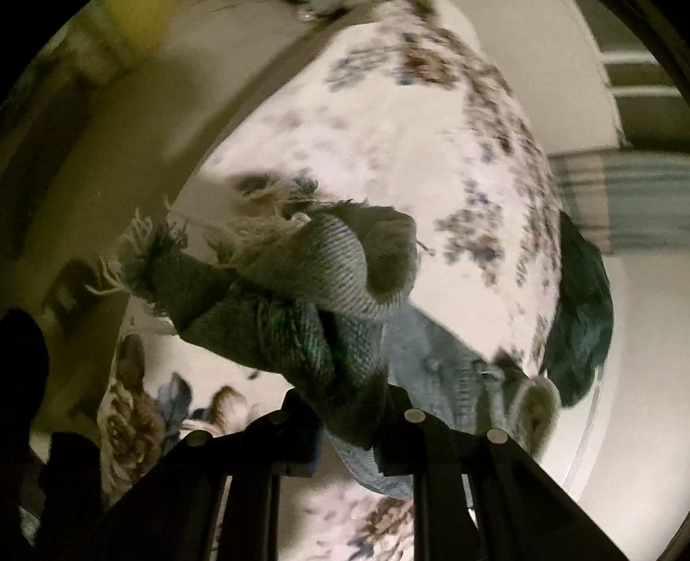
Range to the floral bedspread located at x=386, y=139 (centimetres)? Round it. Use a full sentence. From where the picture was taken, the floral bedspread located at x=386, y=139 is about 30 centimetres away.
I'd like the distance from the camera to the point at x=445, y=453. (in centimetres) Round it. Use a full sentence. The camera is separated from the point at x=445, y=453 by 6 centimetres.
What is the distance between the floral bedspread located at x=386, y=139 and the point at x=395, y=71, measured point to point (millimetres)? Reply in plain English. Straight-line distance, the floral bedspread located at x=386, y=139 to the point at x=395, y=71: 139 millimetres.
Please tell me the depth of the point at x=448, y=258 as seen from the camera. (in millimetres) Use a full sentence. In camera coordinates, the point at x=448, y=258 has a depth of 350 millimetres.
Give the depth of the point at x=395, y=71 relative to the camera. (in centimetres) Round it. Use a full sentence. The estimated depth of the point at x=395, y=71 from the camera is 31 centimetres.
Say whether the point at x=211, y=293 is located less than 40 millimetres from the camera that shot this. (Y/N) N.
